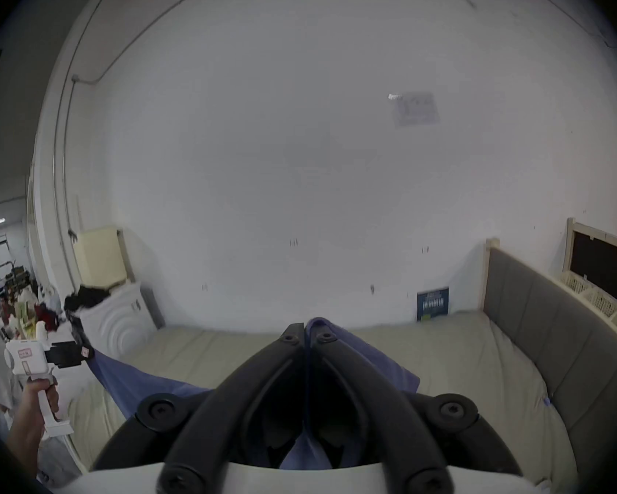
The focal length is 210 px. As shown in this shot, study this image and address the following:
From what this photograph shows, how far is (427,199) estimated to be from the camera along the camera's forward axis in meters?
0.810

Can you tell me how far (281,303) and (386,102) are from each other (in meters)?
1.109

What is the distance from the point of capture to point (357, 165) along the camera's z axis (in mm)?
839

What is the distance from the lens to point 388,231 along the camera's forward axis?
2.901ft

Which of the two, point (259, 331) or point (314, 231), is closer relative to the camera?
point (314, 231)

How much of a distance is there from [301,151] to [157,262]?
4.085ft

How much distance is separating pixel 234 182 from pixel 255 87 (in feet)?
1.671

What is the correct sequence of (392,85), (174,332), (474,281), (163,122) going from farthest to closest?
(174,332) → (163,122) → (474,281) → (392,85)

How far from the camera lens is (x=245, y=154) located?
0.919 m

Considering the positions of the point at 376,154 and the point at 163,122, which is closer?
the point at 376,154

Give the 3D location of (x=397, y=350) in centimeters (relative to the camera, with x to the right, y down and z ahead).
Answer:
(36.6, 43.2, 75.0)

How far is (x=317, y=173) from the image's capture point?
88.2 cm

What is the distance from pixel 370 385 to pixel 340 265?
91.6 centimetres

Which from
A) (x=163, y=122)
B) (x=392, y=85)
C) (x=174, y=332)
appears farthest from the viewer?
(x=174, y=332)

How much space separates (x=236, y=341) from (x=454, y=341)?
1.072 m

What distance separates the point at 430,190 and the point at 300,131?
644 mm

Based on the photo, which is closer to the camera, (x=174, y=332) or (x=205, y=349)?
(x=205, y=349)

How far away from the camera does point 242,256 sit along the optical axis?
105.8 cm

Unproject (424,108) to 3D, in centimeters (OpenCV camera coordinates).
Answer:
(52.4, -61.2, 70.0)

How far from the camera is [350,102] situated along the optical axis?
0.765 m

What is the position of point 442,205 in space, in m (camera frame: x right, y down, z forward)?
(0.603, -0.181, 0.802)

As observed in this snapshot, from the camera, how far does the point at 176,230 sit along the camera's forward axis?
1126 mm

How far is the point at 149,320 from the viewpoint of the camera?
3.974ft
